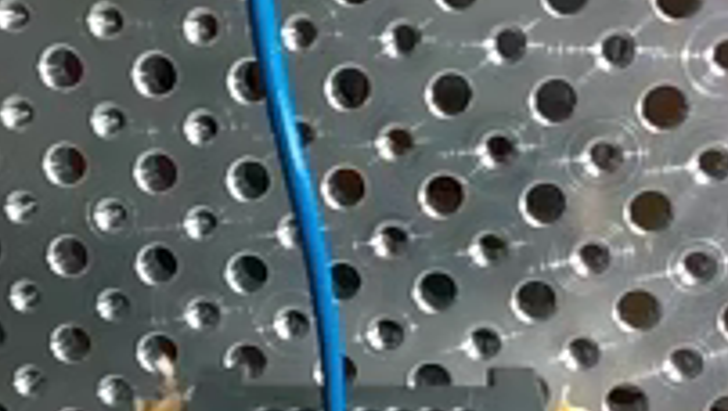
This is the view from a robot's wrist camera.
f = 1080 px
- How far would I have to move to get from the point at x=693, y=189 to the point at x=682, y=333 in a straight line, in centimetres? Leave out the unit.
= 2.9
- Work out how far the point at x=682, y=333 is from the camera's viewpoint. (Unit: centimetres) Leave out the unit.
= 21.6
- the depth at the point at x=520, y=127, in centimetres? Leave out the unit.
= 21.3
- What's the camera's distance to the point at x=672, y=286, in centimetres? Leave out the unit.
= 21.4
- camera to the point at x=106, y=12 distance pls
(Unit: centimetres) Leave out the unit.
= 22.4
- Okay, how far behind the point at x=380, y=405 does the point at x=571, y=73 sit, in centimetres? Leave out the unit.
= 8.7
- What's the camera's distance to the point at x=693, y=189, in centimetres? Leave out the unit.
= 21.0
